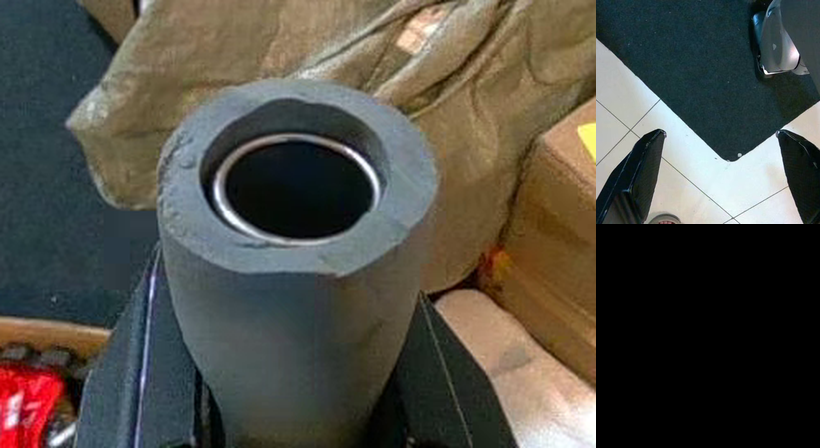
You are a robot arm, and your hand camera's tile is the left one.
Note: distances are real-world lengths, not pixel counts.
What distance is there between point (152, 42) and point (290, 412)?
58.0cm
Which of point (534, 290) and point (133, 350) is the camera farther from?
Point (534, 290)
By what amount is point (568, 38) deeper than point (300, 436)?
61.9cm
